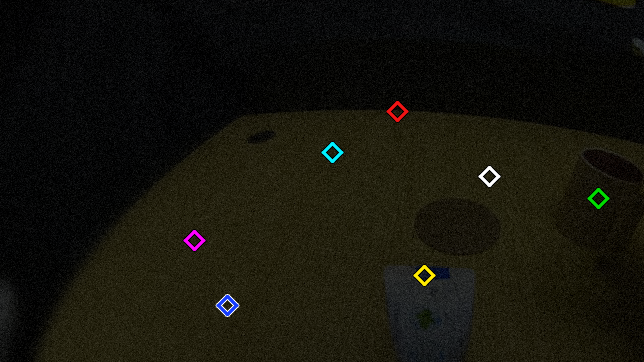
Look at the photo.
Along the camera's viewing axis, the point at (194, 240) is 34 centimetres out.
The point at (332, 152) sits 46 centimetres from the camera.
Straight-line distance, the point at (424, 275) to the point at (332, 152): 34 centimetres.
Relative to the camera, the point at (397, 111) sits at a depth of 58 centimetres.
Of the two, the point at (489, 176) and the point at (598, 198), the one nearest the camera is the point at (598, 198).
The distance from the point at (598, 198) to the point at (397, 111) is 42 centimetres.
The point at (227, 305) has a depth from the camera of 25 centimetres.
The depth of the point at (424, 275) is 13 centimetres.
